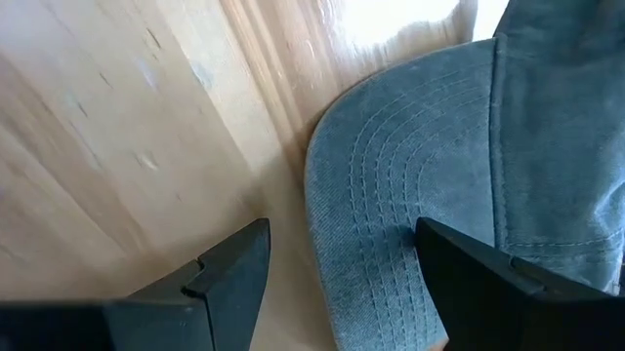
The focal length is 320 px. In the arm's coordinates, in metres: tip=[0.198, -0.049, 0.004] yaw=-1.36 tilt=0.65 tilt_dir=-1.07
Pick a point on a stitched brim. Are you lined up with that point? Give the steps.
Stitched brim: at (391, 175)
Where the gripper would land, going straight down: (339, 225)
Error right in the picture ≈ 0.020 m
Error up in the picture ≈ 0.017 m
Picture right, in the arm's axes = (cos(yaw), sin(yaw)) = (cos(-1.36), sin(-1.36)) = (0.209, -0.978)
Picture up, in the arm's axes = (-sin(yaw), cos(yaw)) = (0.978, 0.209)
Move = error right × picture right + error up × picture up = 0.020 × (0.209, -0.978) + 0.017 × (0.978, 0.209) = (0.021, -0.016) m
New position = tip + move = (0.198, -0.049) + (0.021, -0.016) = (0.219, -0.065) m
Length of the move = √(0.021² + (-0.016)²) = 0.026 m
Lined up (within 0.02 m)? 0.026 ≥ 0.02, so no
